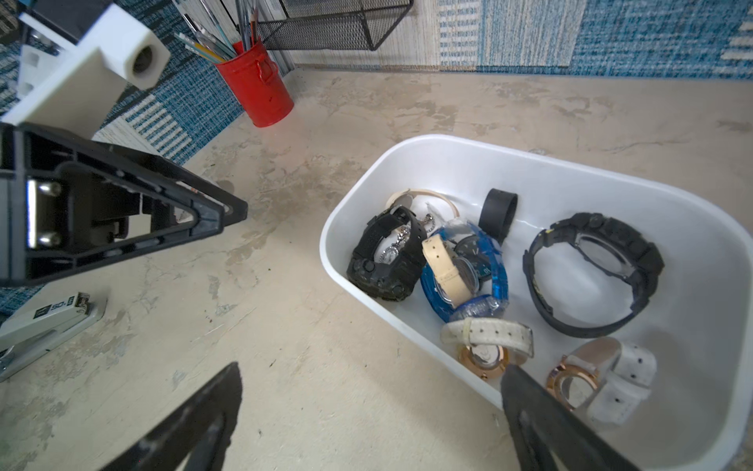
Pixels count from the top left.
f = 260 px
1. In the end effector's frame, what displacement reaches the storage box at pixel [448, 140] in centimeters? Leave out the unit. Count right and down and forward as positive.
(+7.0, -4.9, +19.9)
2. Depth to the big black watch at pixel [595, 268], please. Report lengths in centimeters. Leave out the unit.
21.2
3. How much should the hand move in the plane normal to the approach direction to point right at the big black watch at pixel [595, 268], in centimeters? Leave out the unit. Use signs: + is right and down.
(+17.8, +3.0)
